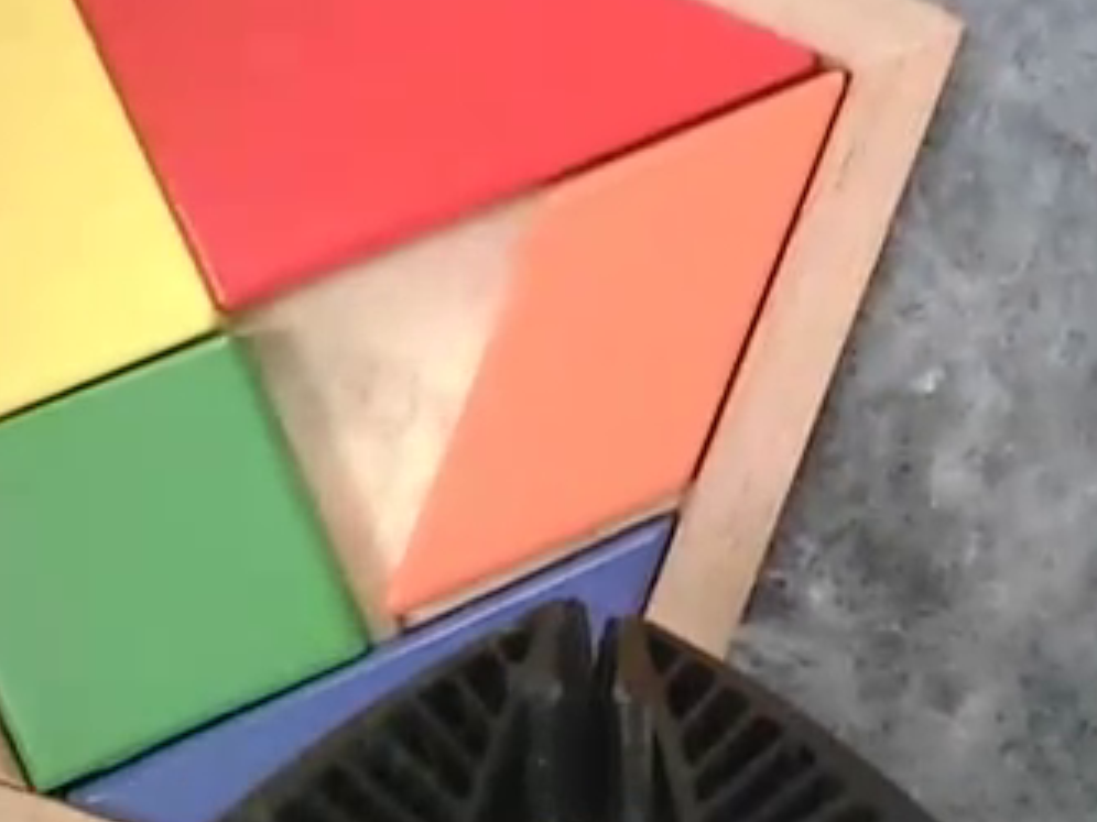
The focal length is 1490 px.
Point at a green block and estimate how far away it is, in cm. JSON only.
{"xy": [123, 539], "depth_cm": 15.0}
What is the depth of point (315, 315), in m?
0.158
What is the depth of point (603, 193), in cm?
15.9
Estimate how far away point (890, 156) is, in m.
0.163
